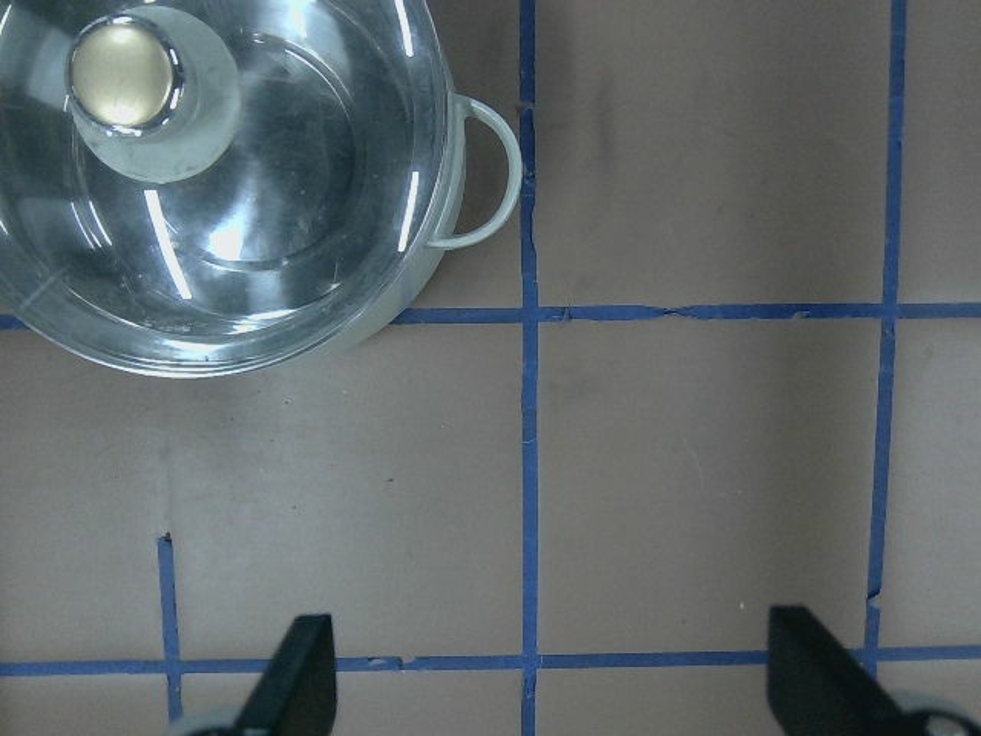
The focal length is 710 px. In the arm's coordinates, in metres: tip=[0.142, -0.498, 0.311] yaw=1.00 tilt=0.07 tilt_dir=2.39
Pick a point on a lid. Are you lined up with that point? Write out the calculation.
Lid: pixel (293, 184)
Spot straight below the gripper: (507, 437)
Gap right in the image ≈ -0.119 m
Gap up in the image ≈ 0.153 m
Image right, in the arm's axes = (cos(yaw), sin(yaw)) = (cos(1.00), sin(1.00)) = (0.540, 0.841)
Image up, in the arm's axes = (-sin(yaw), cos(yaw)) = (-0.841, 0.540)
Move = gap right × image right + gap up × image up = -0.119 × (0.540, 0.841) + 0.153 × (-0.841, 0.540) = (-0.193, -0.017) m
Target = tip + move = (0.142, -0.498) + (-0.193, -0.017) = (-0.051, -0.515) m
Distance to move = √((-0.193)² + (-0.017)²) = 0.194 m
Lined up (within 0.02 m)? 0.194 ≥ 0.02, so no
